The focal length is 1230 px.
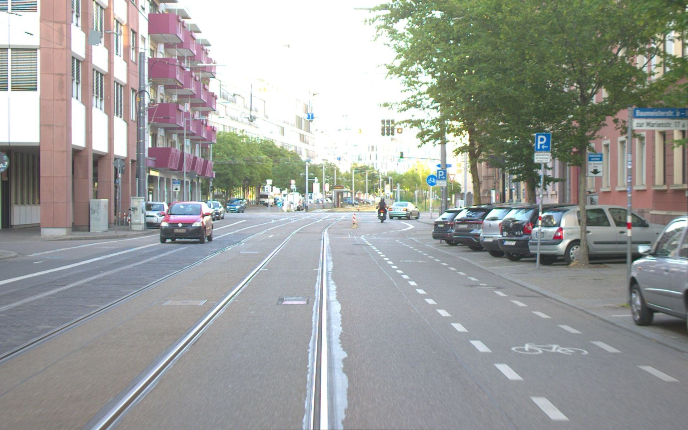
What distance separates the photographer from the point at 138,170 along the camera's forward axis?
227ft

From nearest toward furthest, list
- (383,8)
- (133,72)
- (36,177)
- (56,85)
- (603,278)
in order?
(603,278) < (383,8) < (56,85) < (36,177) < (133,72)

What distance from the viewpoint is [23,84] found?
52.2 m

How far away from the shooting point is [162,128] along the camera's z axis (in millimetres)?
77548

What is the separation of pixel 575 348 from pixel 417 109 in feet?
109

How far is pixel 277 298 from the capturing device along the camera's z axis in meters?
18.9

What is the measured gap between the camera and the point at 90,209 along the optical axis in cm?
5710

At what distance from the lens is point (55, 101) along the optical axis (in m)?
52.0

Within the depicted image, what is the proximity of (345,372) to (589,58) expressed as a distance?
1743 centimetres

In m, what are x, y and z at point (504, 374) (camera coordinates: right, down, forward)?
(1.46, 1.46, 11.01)

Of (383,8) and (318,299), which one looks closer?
(318,299)

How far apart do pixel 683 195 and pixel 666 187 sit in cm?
140

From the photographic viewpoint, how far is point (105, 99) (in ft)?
198

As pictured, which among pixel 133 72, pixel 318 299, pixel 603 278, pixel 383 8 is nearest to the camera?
pixel 318 299

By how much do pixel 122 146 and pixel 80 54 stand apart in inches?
431

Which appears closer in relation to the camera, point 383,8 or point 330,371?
point 330,371

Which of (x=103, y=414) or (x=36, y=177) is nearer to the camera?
(x=103, y=414)

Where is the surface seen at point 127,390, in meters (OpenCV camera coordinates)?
(-1.72, 1.42, 9.82)

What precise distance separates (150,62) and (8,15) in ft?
69.2

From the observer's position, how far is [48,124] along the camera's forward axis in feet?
171

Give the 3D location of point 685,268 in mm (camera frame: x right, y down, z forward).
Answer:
(3896, 651, 13926)

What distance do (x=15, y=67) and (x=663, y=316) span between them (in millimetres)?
41585

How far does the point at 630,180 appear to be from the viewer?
44479 mm
